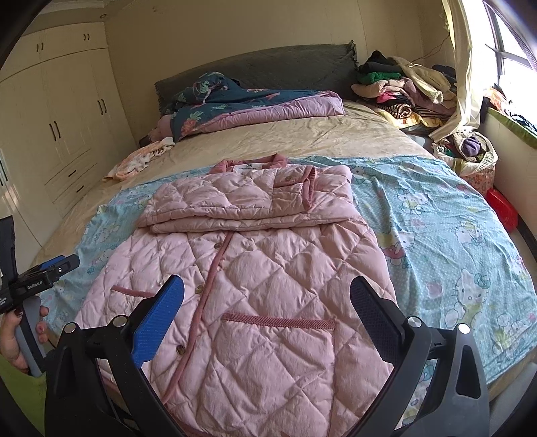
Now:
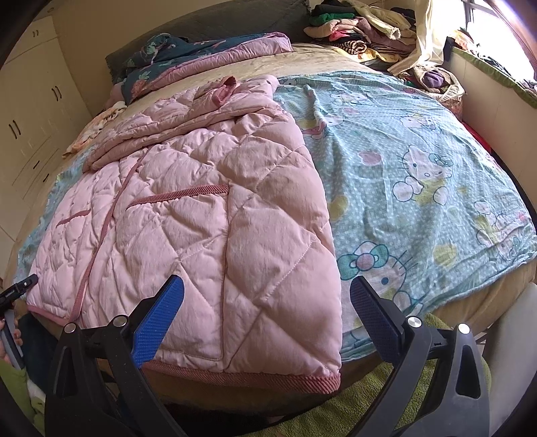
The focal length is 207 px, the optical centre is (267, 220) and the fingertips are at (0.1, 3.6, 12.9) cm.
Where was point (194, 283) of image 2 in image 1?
[314, 404]
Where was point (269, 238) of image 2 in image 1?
[370, 374]
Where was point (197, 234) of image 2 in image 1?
[313, 367]
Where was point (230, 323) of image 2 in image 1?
[338, 426]
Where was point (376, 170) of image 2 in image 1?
[437, 301]
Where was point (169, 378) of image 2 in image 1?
out of view
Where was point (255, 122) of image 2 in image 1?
[346, 242]
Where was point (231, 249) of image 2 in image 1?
[342, 380]
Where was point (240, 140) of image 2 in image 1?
[337, 266]
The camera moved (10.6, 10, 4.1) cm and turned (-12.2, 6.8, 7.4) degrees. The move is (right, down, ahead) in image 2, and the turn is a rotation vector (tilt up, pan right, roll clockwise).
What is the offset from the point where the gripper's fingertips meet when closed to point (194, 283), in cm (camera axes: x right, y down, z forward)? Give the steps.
Match in image 1: (314, 404)
Lens distortion: too large to triangulate
Estimated depth: about 14.5 cm
Right of the camera: about -5.5 cm
Down from the camera: about 4.8 cm
From the fingertips = (right, down, depth) - fingertips = (-5.5, 4.8, 14.5) - (0.1, 3.6, 12.9) = (-5.6, 1.2, 1.6) cm
Would closing now pinch that exact spot? no
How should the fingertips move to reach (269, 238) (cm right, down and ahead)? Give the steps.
Match in image 1: (370, 374)
Lens distortion: too large to triangulate
Estimated depth: about 15.7 cm
Right of the camera = (x - centre x) * depth / focal length = (269 - 267) * 15.7 / 207 = 0.2 cm
Down from the camera = (y - centre y) * depth / focal length = (238 - 220) * 15.7 / 207 = 1.4 cm
From the fingertips = (right, down, depth) - fingertips = (0.2, 1.4, 15.7) - (0.1, 3.6, 12.9) = (0.1, -2.2, 2.8) cm
Would closing now pinch that exact spot? no
